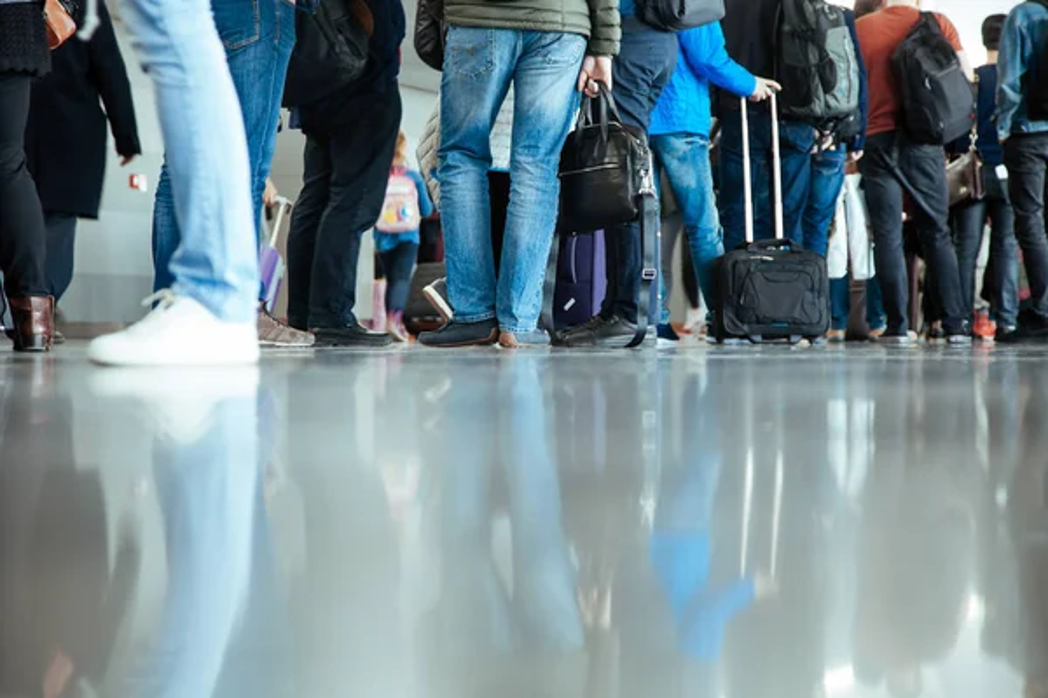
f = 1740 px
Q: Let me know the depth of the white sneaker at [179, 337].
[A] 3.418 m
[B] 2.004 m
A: [A] 3.418 m
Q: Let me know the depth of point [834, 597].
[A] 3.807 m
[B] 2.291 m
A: [B] 2.291 m
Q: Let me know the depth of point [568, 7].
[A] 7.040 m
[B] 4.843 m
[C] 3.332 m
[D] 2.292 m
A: [B] 4.843 m
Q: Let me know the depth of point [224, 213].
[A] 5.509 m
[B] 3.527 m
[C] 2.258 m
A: [B] 3.527 m
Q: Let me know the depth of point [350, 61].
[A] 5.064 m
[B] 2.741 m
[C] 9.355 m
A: [A] 5.064 m
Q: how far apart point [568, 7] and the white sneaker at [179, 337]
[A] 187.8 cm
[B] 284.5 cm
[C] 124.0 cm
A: [A] 187.8 cm
